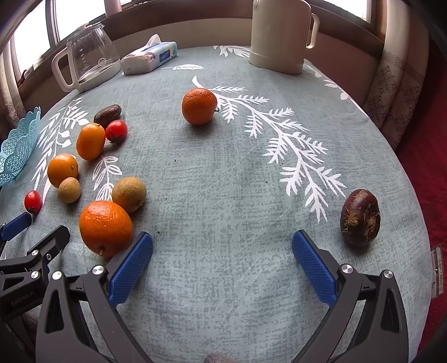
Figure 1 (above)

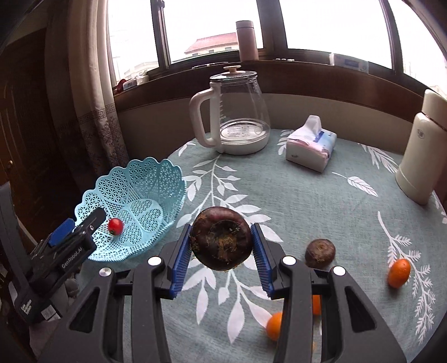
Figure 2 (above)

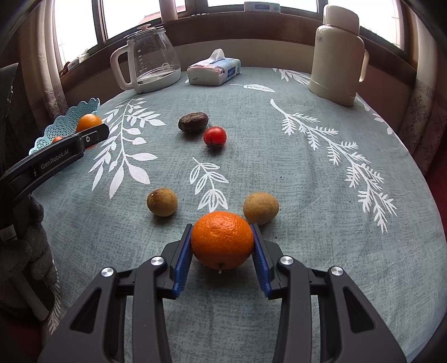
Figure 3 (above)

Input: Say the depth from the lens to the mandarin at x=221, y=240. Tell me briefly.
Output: It's 0.089 meters away.
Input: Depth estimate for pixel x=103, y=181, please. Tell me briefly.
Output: The camera is 0.186 meters from pixel x=103, y=181.
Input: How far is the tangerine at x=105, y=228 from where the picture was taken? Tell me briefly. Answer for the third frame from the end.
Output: About 0.083 meters from the camera.
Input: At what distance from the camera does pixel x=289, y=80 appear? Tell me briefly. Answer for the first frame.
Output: 0.248 meters.
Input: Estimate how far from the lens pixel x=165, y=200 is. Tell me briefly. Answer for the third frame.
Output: Around 0.138 meters.
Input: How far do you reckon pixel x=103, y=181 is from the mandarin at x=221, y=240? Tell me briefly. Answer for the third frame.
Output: It comes to 0.185 meters.
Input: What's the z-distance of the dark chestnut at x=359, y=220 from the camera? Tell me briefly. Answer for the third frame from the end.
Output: The depth is 0.087 meters.
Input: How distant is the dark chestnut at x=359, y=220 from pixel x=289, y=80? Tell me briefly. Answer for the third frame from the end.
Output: It comes to 0.264 meters.
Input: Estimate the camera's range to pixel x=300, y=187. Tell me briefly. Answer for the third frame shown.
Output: It's roughly 0.157 meters from the lens.
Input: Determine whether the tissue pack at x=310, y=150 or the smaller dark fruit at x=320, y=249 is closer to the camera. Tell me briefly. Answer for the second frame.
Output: The smaller dark fruit is closest.
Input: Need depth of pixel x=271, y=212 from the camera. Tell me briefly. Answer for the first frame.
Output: It's 0.119 meters away.
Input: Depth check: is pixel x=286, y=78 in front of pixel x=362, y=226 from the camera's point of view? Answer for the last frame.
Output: no
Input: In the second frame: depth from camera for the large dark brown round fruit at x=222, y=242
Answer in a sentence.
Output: The large dark brown round fruit at x=222, y=242 sits about 0.100 meters away.
